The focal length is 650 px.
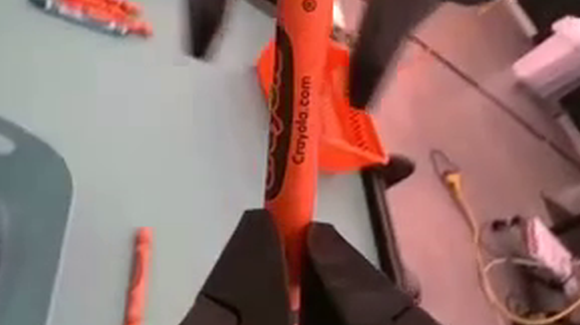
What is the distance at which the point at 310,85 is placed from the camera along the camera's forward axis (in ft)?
0.330

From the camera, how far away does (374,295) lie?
0.079 meters

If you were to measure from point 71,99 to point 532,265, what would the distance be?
2.966m

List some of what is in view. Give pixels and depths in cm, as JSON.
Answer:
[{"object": "orange crayon", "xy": [294, 59], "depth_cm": 10.0}]

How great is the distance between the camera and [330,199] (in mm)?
664

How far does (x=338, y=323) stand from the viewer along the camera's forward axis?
7.4cm

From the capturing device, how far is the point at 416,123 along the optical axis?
311.6 centimetres

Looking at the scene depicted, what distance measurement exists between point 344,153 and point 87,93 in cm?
26.9

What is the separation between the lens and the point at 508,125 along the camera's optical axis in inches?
165.84

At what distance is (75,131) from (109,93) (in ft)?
0.189

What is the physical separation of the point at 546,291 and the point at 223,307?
3.356 meters

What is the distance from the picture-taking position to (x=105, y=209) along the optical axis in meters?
0.442

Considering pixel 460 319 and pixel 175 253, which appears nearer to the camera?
pixel 175 253

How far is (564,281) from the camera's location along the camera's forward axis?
10.232 ft

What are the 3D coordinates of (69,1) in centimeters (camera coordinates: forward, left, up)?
(51.3, 18.0, 13.2)

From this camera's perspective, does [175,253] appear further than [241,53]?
No

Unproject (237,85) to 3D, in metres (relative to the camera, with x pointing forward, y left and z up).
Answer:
(0.648, 0.054, 0.077)
